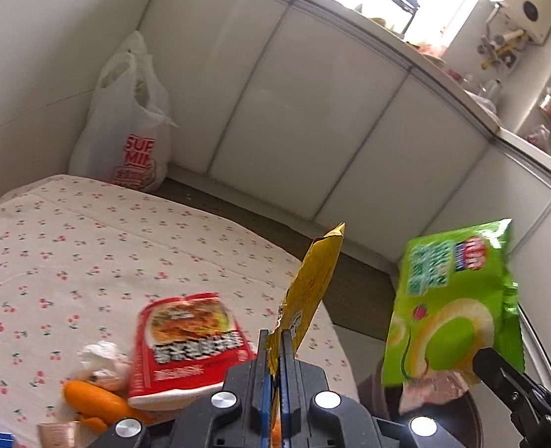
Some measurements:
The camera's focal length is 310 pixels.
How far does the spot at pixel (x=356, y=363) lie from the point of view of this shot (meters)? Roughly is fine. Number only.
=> 0.75
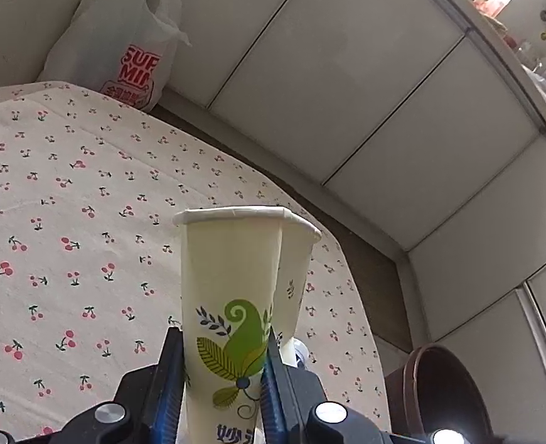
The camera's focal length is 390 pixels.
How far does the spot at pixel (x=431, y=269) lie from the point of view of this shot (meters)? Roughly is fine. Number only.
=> 1.14
